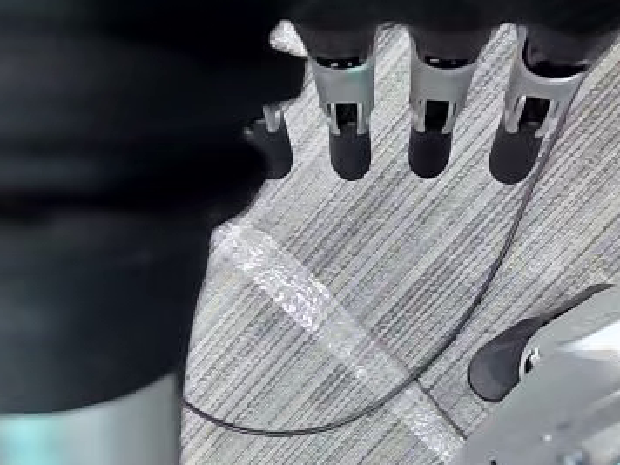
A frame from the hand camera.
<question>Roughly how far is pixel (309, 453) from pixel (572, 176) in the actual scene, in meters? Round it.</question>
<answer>0.43 m.</answer>
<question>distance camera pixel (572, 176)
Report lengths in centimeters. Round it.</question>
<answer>56 cm.</answer>
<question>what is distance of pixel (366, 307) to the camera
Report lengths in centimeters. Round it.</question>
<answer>61 cm.</answer>
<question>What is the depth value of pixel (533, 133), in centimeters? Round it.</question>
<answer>15 cm.</answer>
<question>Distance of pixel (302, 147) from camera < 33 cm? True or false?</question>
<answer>False.</answer>
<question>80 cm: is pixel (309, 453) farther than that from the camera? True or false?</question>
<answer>False.</answer>
